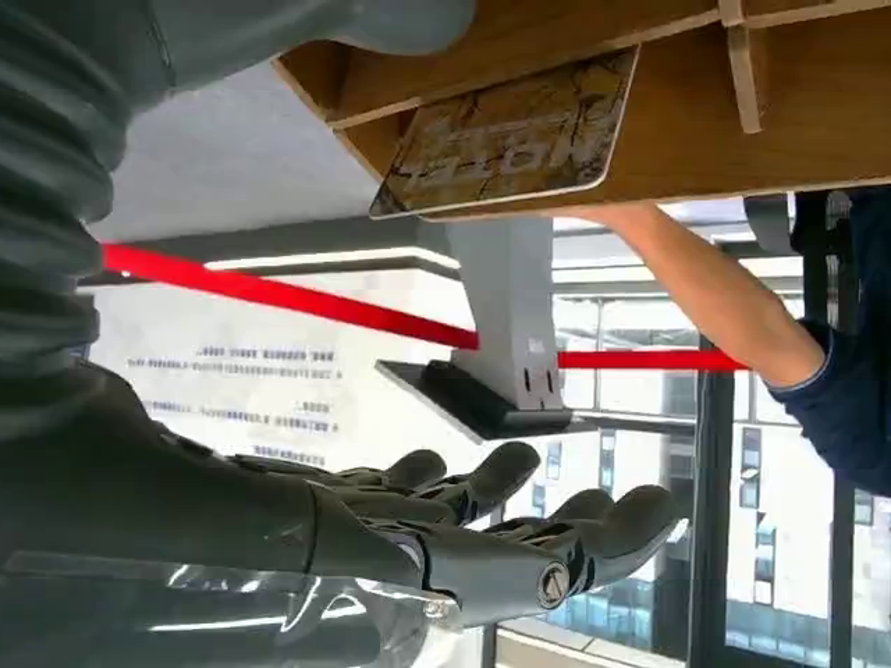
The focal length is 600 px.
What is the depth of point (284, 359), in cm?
335.9
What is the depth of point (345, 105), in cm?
15.7
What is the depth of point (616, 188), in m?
0.150
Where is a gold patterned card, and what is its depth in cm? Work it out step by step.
Location: (513, 142)
Endpoints: (385, 180), (622, 114)
Size in the image = sqrt((622 - 385)**2 + (180 - 114)**2) = 246 px
True size ~ 5.3 cm
Depth = focal length * true size / size in the image = 600 * 5.3 / 246 = 12.9 cm
